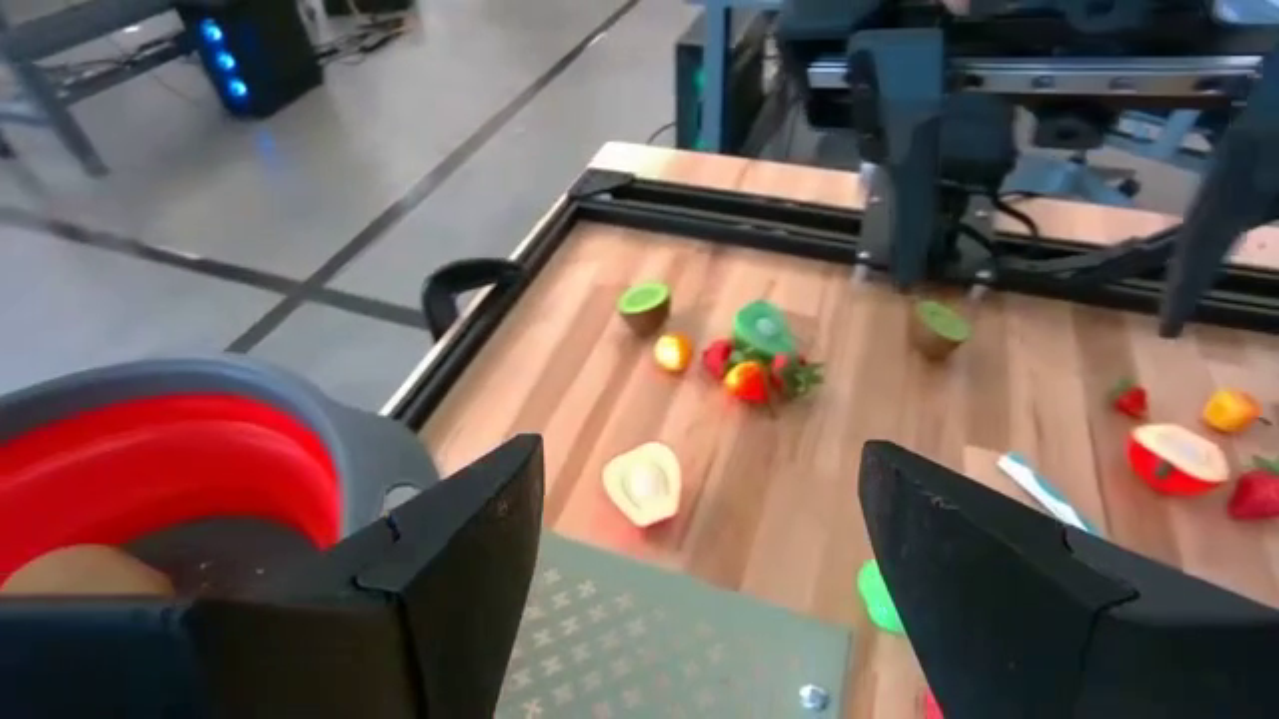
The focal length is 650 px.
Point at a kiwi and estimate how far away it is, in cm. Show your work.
Position in the image: (646, 298)
Endpoints: (618, 308), (668, 308)
Size in the image = 668 - 618 = 50 px
Real size ≈ 4.4 cm
Depth = focal length * real size / size in the image = 650 * 4.4 / 50 = 57.2 cm
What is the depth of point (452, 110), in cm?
312.9
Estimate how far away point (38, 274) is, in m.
2.291
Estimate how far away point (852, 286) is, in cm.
62.5
